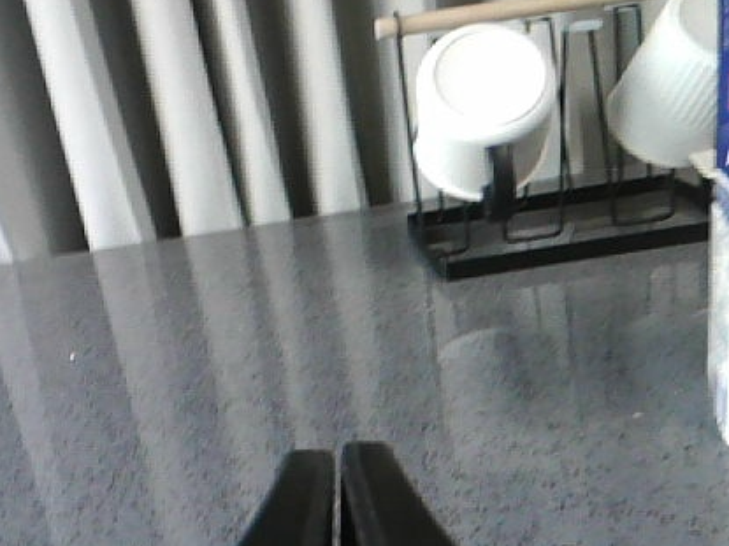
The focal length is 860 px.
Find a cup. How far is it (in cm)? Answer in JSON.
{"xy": [661, 100], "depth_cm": 56.7}
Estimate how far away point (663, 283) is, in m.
0.547
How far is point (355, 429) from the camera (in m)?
0.430
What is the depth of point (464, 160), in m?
0.557
